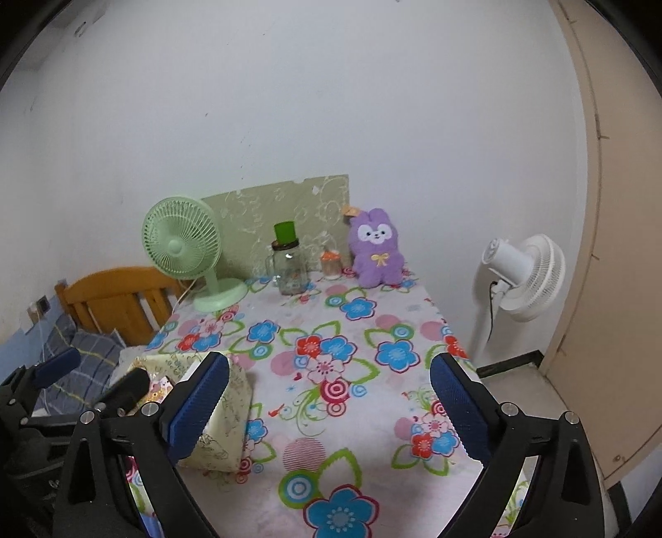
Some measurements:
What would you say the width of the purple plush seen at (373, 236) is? ~12.2 centimetres
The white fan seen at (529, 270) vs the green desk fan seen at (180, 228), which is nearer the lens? the green desk fan
